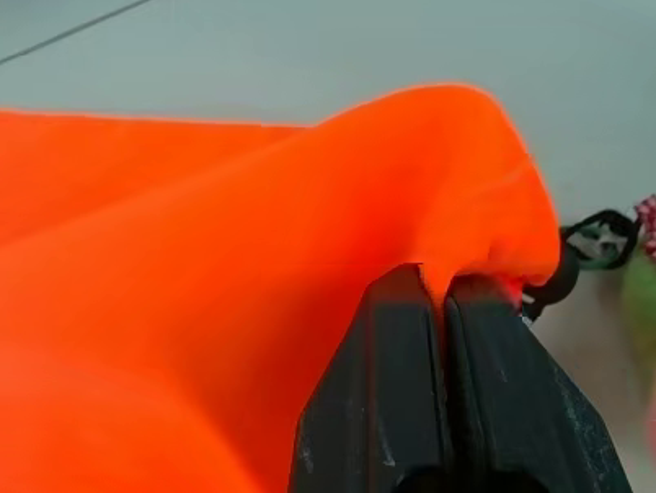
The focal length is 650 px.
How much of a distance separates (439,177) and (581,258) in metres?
0.106

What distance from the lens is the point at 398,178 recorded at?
108 millimetres

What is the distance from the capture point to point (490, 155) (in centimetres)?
10.2

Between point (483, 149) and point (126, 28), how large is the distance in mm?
181

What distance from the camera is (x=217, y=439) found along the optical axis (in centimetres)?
9.6

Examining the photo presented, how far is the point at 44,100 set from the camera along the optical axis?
21.2cm

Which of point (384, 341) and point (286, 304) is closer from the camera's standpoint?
point (384, 341)

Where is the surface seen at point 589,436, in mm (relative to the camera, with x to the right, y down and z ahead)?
(26, 19, 62)

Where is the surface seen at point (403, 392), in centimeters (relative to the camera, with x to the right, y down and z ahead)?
(0.8, 1.5, 6.5)

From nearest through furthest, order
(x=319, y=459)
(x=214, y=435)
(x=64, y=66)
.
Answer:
(x=319, y=459)
(x=214, y=435)
(x=64, y=66)

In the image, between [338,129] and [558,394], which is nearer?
[558,394]

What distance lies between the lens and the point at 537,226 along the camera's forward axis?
0.096 m

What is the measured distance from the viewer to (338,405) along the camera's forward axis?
66 millimetres

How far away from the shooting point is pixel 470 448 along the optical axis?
0.203 ft

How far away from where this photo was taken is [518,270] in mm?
96

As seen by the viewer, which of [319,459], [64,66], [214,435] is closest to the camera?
[319,459]

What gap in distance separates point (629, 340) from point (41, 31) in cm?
22.3

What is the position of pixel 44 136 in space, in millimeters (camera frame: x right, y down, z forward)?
(-80, -31, 186)

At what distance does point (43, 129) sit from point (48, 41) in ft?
0.207

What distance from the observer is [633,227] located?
0.188 m

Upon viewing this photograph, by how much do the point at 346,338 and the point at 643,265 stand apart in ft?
0.443

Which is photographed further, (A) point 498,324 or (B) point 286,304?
(B) point 286,304

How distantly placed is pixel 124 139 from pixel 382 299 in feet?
0.422
